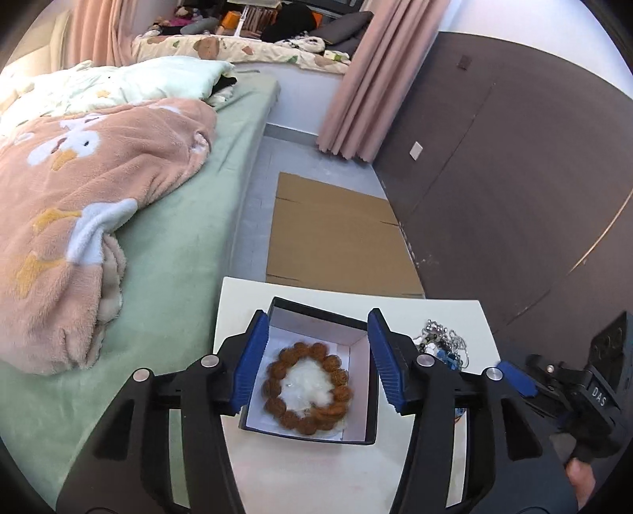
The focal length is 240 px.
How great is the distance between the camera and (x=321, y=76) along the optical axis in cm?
125.1

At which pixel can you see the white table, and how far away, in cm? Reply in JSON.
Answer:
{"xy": [389, 454], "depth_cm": 18.6}

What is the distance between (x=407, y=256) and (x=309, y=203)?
55.1 centimetres

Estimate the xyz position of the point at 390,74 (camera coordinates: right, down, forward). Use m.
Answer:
(0.444, -1.077, 1.117)

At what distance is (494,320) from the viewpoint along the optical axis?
2.099 feet

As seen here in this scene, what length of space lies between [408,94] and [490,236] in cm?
117.2

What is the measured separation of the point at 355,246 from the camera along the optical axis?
1.083 m

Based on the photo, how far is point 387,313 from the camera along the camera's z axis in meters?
0.314

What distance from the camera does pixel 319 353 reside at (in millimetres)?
225

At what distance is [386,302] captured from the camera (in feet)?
1.067

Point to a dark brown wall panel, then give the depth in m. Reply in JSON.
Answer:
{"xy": [514, 178], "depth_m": 0.614}

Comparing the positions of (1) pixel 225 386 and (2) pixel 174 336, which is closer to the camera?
(1) pixel 225 386

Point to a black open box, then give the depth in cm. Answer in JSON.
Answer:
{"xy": [356, 395], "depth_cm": 20.4}

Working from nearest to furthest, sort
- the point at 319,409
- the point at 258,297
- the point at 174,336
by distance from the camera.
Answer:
the point at 319,409 → the point at 174,336 → the point at 258,297

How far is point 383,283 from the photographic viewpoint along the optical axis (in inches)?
38.95

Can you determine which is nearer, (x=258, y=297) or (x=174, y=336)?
(x=174, y=336)

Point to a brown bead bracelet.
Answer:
(309,386)

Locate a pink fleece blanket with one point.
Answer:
(79, 198)

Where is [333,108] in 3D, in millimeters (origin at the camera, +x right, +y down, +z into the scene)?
(103, -891, 1302)

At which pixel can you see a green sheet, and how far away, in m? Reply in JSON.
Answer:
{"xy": [178, 257], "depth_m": 0.266}

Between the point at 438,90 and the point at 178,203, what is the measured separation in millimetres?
1415

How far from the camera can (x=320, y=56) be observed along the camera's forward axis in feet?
3.837

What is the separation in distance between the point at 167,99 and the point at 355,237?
0.938 metres
